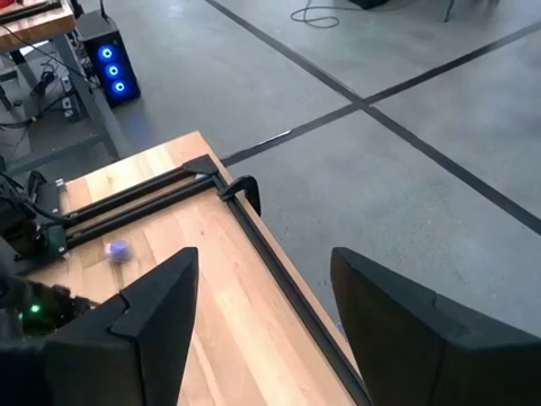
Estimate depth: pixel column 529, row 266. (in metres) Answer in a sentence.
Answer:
Looking through the camera, pixel column 529, row 266 is about 1.536 metres away.
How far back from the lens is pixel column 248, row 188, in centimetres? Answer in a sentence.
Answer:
The depth of pixel column 248, row 188 is 70.8 centimetres.
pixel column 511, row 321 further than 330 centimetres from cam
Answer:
nope
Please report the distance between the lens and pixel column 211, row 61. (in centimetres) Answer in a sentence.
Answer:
From the lens, pixel column 211, row 61 is about 282.0 centimetres away.
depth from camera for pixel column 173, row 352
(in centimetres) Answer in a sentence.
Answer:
The z-distance from the camera to pixel column 173, row 352 is 7.8 centimetres.
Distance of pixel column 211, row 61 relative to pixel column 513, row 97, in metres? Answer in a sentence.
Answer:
A string stretched from pixel column 513, row 97 to pixel column 211, row 61 would measure 2.018 metres.
